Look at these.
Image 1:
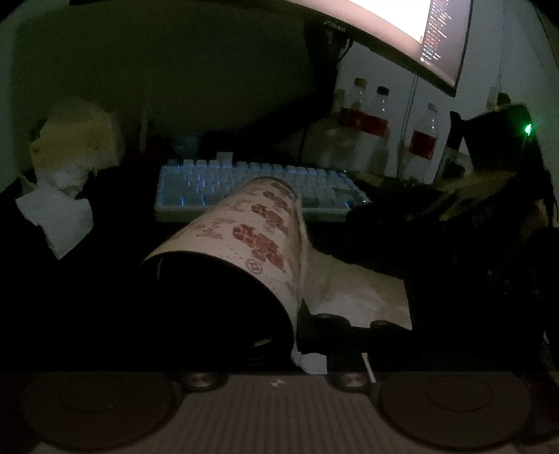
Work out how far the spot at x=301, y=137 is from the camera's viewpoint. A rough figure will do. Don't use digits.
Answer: Sixty centimetres
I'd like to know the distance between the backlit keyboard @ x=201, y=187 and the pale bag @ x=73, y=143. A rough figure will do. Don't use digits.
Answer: Twenty-three centimetres
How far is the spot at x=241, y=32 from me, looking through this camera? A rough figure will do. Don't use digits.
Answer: Forty-one centimetres
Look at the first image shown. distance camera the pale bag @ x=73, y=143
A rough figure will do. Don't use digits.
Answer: Twenty-eight centimetres
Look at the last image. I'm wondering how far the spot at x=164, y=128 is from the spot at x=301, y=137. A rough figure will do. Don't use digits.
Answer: Thirty-two centimetres
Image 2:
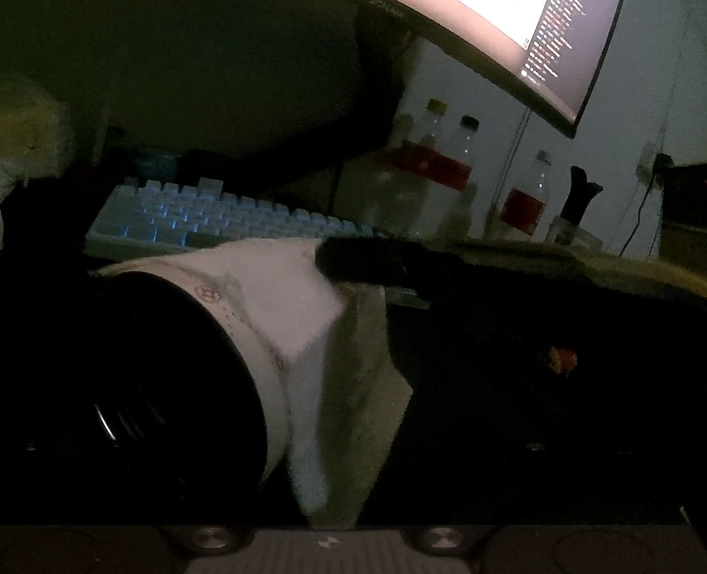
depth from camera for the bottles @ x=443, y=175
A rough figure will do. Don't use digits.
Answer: Sixty-two centimetres
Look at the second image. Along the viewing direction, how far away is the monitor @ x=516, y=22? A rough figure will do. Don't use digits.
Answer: Thirty-three centimetres
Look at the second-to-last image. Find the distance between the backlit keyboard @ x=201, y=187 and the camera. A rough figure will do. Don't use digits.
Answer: Thirty-one centimetres
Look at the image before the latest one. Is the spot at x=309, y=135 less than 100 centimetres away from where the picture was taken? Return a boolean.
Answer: True
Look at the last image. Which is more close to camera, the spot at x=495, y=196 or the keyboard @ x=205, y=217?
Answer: The keyboard @ x=205, y=217
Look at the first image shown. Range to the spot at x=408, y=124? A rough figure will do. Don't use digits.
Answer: Sixty-seven centimetres
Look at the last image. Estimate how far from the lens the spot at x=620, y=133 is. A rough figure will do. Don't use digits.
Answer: Eighty-two centimetres
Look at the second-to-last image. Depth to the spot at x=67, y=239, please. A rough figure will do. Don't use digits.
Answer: Twenty centimetres
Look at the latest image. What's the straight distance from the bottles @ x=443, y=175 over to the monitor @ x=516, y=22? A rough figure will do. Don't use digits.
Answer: Thirty-one centimetres
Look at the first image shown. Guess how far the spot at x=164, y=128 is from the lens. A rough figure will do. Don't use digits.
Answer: Forty-eight centimetres
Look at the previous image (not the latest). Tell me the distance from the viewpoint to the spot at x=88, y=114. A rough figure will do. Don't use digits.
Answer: Twenty-nine centimetres
